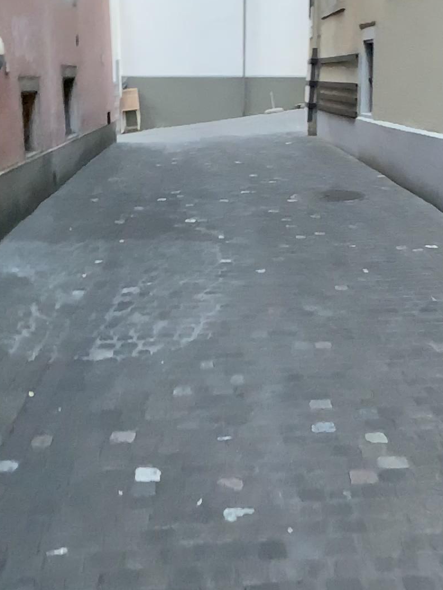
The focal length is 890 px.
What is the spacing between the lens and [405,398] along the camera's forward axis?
3625 millimetres

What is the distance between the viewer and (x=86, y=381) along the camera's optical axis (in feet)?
12.9

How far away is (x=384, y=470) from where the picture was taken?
3052 millimetres

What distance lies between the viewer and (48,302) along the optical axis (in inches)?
197

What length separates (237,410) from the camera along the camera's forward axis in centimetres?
359

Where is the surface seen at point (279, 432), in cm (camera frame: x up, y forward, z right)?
(-52, 338, 22)

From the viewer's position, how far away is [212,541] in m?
2.67

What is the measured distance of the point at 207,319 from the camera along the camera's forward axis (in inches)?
186

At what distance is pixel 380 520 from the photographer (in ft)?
8.99

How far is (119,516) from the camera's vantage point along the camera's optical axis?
9.28 feet
